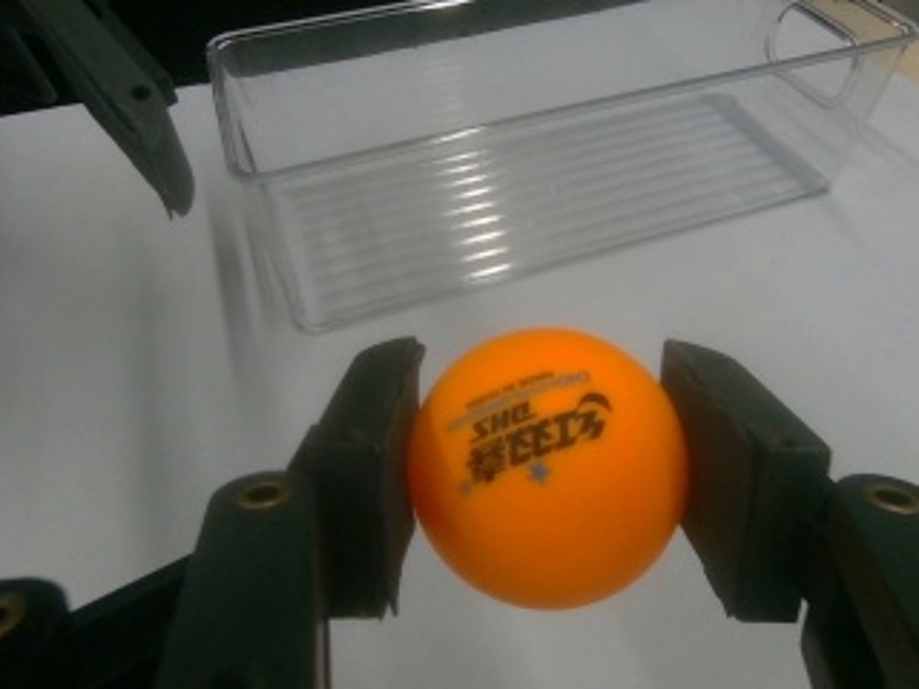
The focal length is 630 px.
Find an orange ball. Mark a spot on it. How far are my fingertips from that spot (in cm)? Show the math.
Where the fingertips would meet: at (530, 392), depth ≈ 11.2 cm
Orange ball: at (547, 463), depth ≈ 6.4 cm
Forward = object depth − fingertip depth = 6.4 − 11.2 = -4.8 cm
Right of the fingertips ≈ -0.2 cm
Down from the fingertips ≈ 0.4 cm
Distance = √(forward² + right² + down²) = √((-4.8)² + (-0.2)² + 0.4²) = 4.8 cm
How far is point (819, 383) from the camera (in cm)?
22.4
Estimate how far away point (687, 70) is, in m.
0.326
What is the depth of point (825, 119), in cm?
25.0
